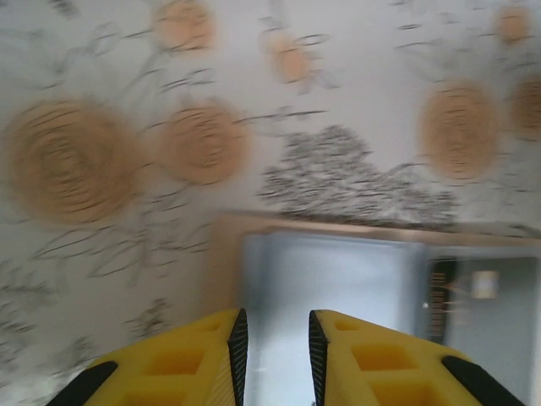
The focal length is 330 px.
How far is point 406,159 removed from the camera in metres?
0.132

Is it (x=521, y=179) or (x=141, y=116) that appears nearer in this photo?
(x=141, y=116)

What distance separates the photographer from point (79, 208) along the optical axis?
10.4cm

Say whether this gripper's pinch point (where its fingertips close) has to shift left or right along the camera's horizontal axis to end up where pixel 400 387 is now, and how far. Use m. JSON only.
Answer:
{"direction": "right", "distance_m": 0.020}

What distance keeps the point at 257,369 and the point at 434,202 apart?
0.317ft

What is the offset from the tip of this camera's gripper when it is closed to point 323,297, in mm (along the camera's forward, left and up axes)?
(32, -17, -1)

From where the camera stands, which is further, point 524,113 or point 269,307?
point 524,113

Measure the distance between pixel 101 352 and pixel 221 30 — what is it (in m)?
0.115

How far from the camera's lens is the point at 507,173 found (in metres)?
0.145

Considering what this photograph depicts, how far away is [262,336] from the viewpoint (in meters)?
0.120

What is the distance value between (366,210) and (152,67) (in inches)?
3.62

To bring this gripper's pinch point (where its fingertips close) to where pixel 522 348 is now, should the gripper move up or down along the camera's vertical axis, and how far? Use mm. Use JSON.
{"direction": "down", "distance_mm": 29}

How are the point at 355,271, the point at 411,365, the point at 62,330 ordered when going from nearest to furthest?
the point at 411,365, the point at 62,330, the point at 355,271

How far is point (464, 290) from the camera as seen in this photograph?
0.434 feet

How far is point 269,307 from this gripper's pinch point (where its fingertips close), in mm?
27

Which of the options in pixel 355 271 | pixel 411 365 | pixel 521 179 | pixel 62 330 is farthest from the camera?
pixel 521 179

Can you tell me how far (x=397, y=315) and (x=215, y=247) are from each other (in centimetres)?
7.6

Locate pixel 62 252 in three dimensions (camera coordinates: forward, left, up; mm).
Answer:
(103, 66, -15)

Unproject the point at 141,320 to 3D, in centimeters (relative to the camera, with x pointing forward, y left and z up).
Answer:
(11.0, 4.4, -3.9)

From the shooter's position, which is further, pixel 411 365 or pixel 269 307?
pixel 269 307

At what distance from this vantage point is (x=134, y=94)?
10.6 cm

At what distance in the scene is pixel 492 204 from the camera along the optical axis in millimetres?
144

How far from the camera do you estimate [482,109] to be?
14.0 cm

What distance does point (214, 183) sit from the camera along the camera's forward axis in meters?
0.114

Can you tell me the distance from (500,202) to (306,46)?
10.9cm

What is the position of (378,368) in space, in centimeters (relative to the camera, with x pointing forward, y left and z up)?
(6.9, -2.2, -3.5)

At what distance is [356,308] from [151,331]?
0.075 metres
